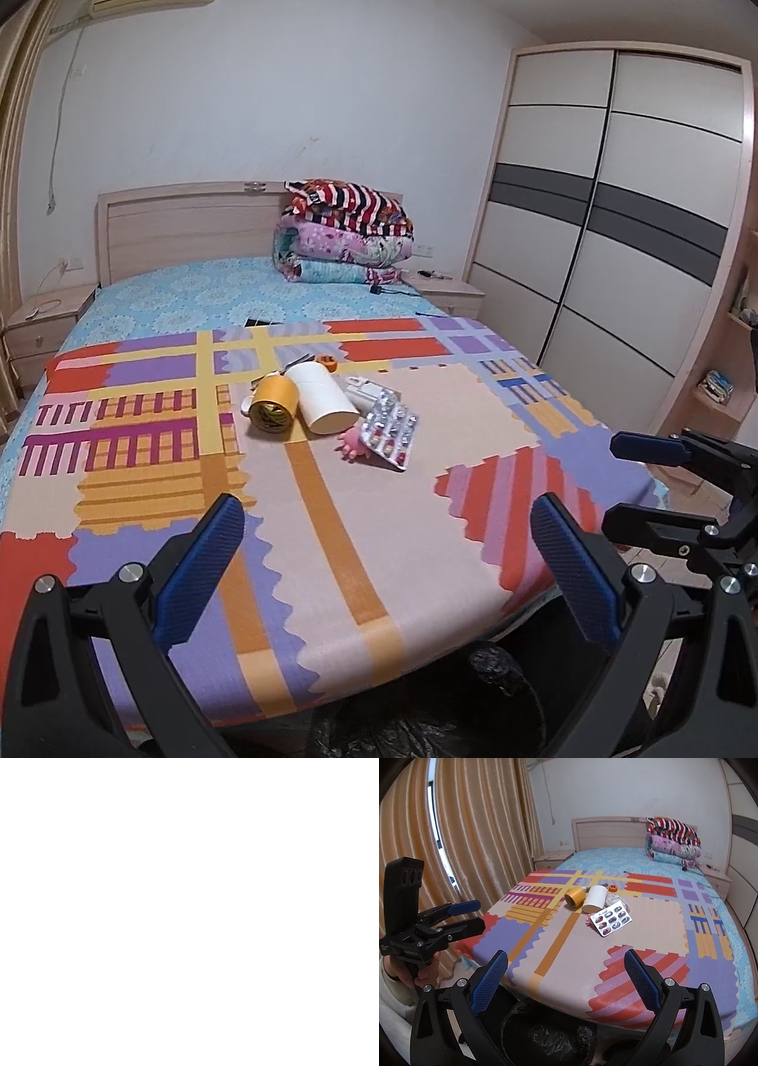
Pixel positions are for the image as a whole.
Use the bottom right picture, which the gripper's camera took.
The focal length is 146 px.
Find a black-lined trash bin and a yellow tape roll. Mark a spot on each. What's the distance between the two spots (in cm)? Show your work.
Black-lined trash bin: pixel (545, 1035), depth: about 35.7 cm
Yellow tape roll: pixel (574, 898), depth: about 38.7 cm
Offset in the image plane: about 46.3 cm
Depth offset = 38.7 - 35.7 = 3.0 cm
Total distance = sqrt(offset in the image plane^2 + depth offset^2) = sqrt(46.3^2 + 3.0^2) = 46.4 cm
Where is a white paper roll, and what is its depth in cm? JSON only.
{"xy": [596, 898], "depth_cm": 38.3}
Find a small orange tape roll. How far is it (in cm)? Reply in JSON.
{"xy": [613, 888], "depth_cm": 43.9}
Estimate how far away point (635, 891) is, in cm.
42.6
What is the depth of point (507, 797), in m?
1.31
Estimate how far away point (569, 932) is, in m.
0.35
